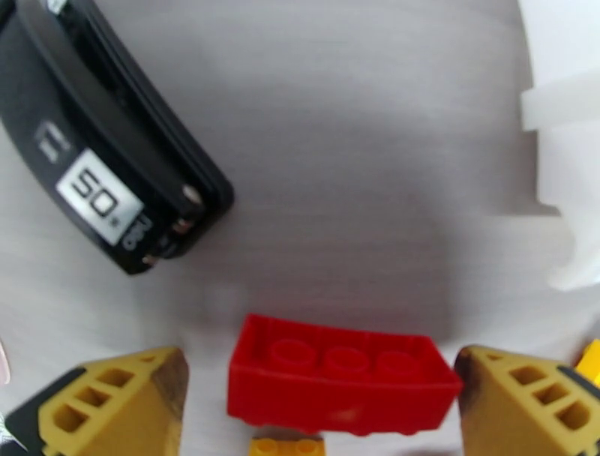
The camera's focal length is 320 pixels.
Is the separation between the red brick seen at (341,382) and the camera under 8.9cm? Yes.
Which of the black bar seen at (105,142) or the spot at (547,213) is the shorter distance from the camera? Of the black bar seen at (105,142) and the spot at (547,213), the camera is closer to the black bar seen at (105,142).
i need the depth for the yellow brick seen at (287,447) The camera sees the yellow brick seen at (287,447) at a depth of 10.0cm.
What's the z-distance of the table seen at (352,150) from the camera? Measured from the camera, the table seen at (352,150) is 9.0cm away.
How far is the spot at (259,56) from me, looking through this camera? Seen from the camera, the spot at (259,56) lies at a depth of 8.5cm.
